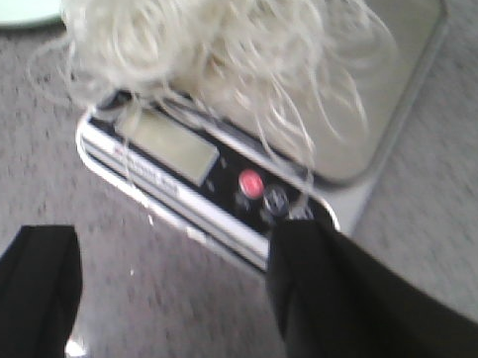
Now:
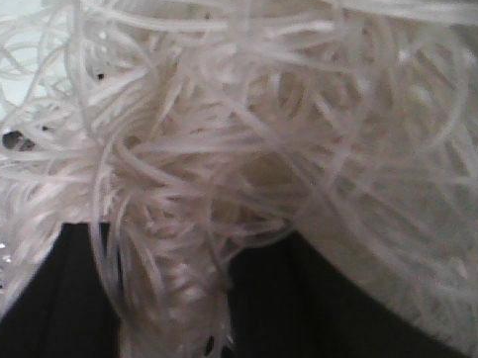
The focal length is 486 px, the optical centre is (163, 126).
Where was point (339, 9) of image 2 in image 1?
out of view
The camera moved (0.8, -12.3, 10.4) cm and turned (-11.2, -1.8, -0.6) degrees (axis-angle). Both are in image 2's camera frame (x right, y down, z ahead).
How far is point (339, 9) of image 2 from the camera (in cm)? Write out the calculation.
Same point in image 1: out of view, so can't triangulate
Depth by eye: about 10.2 cm
